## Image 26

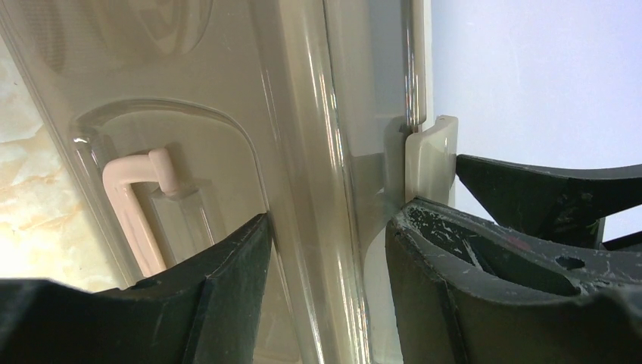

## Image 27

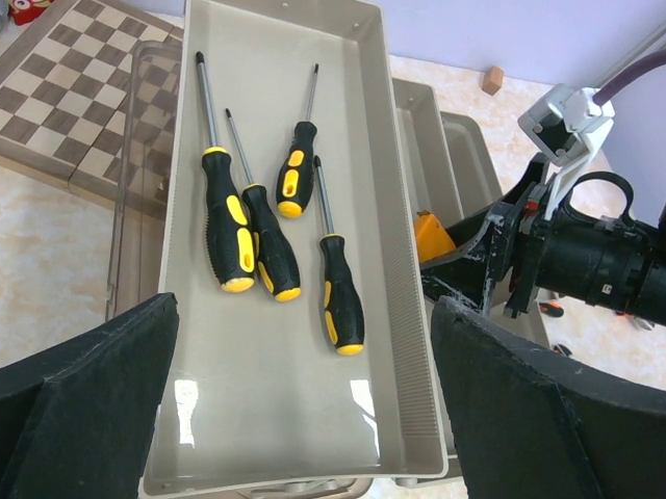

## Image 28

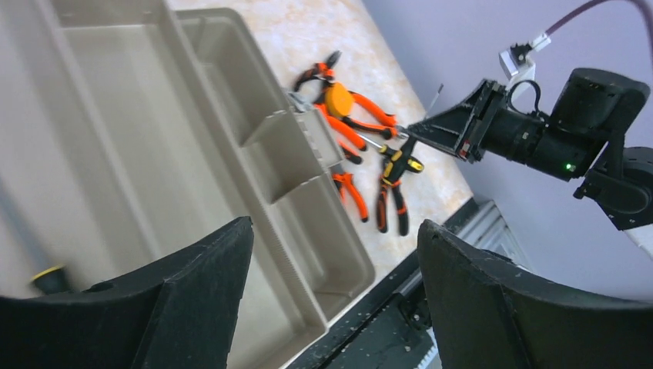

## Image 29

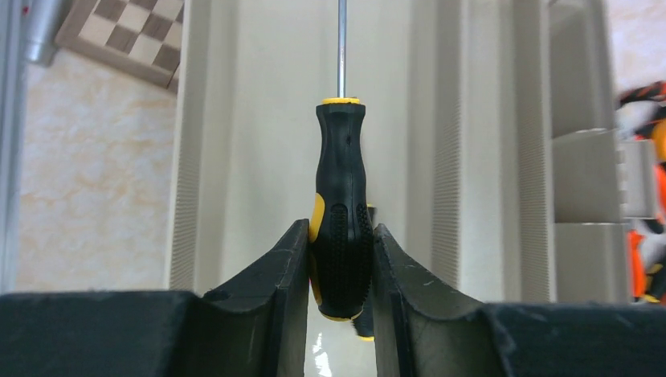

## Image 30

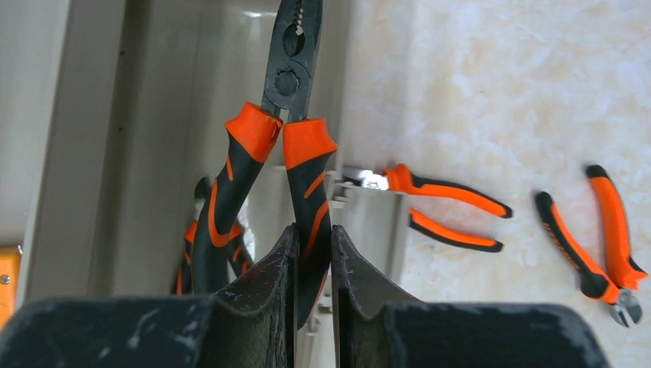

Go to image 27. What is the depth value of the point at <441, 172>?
Around 18.7 inches
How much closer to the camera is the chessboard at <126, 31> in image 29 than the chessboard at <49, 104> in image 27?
2.7 inches
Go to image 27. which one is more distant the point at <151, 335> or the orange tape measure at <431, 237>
The orange tape measure at <431, 237>
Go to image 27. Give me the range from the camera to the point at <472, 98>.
Around 32.8 inches
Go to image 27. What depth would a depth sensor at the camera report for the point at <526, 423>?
Around 3.4 inches
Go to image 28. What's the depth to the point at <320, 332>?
Around 12.7 inches
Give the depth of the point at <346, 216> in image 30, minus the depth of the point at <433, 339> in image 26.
5.5 inches
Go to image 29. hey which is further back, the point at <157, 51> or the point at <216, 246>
The point at <157, 51>
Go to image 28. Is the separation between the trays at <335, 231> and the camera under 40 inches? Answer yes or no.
Yes
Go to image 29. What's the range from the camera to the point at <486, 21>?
Around 13.1 inches
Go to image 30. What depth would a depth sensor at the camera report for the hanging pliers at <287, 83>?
Around 5.0 inches
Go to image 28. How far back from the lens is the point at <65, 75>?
Around 8.7 inches
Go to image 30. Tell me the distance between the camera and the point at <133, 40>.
Around 11.4 inches
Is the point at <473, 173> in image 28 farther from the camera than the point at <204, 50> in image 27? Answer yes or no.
Yes
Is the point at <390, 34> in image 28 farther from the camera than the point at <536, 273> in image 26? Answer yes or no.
Yes
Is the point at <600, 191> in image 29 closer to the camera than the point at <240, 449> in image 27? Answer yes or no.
No
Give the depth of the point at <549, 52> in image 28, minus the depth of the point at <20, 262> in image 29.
8.5 inches
